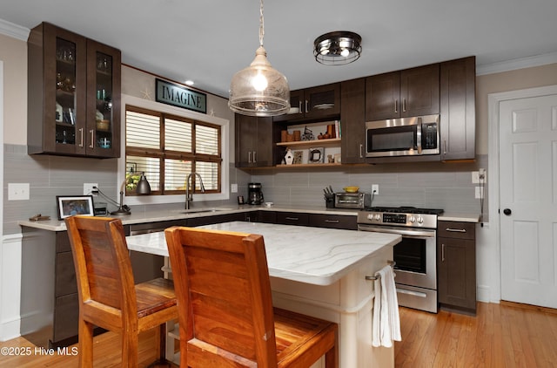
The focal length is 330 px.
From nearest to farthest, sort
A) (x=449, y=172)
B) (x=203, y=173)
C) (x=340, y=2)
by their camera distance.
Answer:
(x=340, y=2) → (x=449, y=172) → (x=203, y=173)

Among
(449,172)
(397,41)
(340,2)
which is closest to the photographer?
(340,2)

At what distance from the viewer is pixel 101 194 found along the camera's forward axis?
3.16 meters

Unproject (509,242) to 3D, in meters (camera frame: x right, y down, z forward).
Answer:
(2.38, 0.60, 3.37)

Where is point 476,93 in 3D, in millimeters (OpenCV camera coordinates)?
(2127, -968, 3512)

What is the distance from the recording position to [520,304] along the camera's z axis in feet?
10.8

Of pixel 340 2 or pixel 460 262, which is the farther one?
pixel 460 262

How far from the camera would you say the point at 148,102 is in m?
3.59

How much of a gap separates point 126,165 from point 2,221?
46.6 inches

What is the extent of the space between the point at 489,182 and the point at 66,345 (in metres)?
4.10

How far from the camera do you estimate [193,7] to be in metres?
2.32

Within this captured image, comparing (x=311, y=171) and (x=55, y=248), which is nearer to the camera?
(x=55, y=248)

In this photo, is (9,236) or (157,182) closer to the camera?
(9,236)

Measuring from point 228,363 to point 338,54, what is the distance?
101 inches

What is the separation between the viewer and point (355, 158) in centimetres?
387

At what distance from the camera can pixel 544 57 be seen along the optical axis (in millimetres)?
3172

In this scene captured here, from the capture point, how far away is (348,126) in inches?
154

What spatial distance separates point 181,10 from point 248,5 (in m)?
0.50

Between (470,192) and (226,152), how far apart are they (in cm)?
309

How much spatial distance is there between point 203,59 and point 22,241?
88.3 inches

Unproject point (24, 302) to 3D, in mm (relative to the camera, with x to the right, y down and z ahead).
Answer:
(-2016, 937, 2598)

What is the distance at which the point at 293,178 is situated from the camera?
476 cm

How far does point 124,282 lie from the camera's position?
137 cm
